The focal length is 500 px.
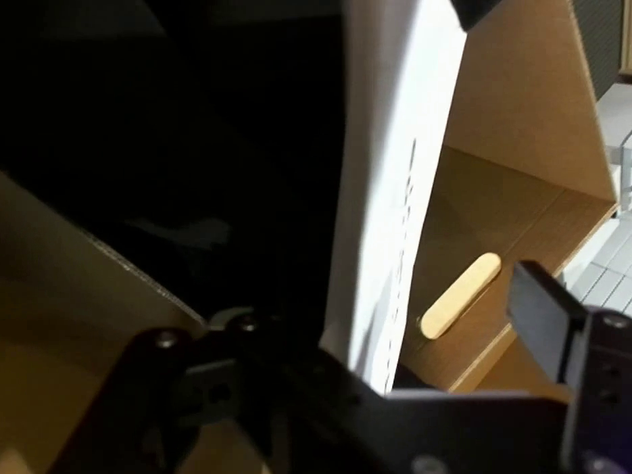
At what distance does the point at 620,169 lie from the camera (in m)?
2.089

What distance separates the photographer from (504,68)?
1.382 feet

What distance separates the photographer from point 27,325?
9.13 inches

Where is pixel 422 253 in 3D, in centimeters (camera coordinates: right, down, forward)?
(11.4, 1.8, 53.1)

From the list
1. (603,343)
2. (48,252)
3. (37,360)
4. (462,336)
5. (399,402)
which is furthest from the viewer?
(462,336)

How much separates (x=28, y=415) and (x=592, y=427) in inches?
8.29

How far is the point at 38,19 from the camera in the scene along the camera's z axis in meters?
0.163

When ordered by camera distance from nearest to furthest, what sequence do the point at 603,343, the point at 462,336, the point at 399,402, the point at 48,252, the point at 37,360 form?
the point at 399,402
the point at 603,343
the point at 37,360
the point at 48,252
the point at 462,336

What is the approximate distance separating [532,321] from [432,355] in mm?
323

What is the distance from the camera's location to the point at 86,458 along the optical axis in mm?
79

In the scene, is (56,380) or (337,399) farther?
(56,380)

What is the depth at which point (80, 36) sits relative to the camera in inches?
6.69

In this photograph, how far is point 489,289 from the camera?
470mm

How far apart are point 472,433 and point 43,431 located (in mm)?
190

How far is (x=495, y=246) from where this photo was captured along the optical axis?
0.493 metres

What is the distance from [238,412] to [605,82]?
2.513 m

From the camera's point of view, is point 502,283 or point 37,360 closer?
point 37,360

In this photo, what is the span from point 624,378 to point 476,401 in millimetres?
27

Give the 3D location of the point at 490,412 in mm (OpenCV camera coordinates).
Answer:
(33, 33, 93)

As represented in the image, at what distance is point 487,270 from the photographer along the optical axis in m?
0.475

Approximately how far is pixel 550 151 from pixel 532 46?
0.399 ft

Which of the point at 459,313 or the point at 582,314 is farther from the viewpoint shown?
the point at 459,313

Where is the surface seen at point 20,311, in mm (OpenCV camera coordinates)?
(-140, 35, 233)
